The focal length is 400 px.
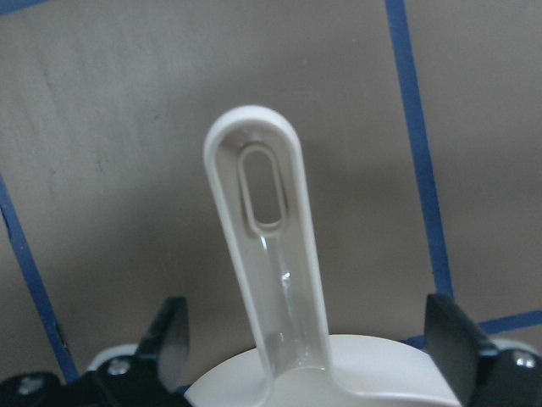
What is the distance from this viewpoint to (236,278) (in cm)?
23.5

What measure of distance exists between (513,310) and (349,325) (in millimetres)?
98

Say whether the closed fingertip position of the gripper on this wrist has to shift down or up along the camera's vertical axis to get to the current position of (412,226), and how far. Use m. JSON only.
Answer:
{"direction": "up", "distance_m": 0.024}

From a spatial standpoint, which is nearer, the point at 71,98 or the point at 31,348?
the point at 71,98

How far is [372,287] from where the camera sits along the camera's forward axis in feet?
0.770

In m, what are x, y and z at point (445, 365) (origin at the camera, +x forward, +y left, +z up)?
(0.125, -0.053, -0.052)

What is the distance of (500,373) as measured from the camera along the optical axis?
0.091 meters

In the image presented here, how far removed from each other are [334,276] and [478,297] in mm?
86

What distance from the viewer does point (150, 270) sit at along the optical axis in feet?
0.770

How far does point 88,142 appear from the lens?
0.220 metres

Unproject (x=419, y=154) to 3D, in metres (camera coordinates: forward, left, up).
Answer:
(0.219, -0.079, 0.026)

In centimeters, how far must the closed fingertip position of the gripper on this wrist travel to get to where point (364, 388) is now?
6.6

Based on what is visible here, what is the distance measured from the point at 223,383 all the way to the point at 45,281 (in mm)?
123

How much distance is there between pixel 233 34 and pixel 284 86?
3.8cm

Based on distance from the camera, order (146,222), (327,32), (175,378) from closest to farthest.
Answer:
(175,378) < (327,32) < (146,222)

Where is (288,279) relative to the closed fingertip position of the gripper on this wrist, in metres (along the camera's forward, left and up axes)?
(0.075, 0.005, -0.007)

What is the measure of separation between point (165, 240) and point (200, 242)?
0.066 ft

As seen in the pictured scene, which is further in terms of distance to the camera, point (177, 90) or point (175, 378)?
point (177, 90)

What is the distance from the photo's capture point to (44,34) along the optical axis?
0.208 m

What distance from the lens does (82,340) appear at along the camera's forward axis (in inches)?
9.63

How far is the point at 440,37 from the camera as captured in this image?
0.207 metres

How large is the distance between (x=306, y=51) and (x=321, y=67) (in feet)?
0.038

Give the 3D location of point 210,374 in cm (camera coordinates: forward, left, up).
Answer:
(23.8, 4.0, -10.4)

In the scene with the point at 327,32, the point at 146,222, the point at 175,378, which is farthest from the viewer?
the point at 146,222

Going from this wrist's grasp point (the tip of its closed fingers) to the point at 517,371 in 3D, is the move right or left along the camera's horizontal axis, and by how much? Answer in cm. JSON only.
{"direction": "right", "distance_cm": 4.4}

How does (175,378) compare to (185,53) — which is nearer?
(175,378)

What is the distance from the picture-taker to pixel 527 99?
21.2 centimetres
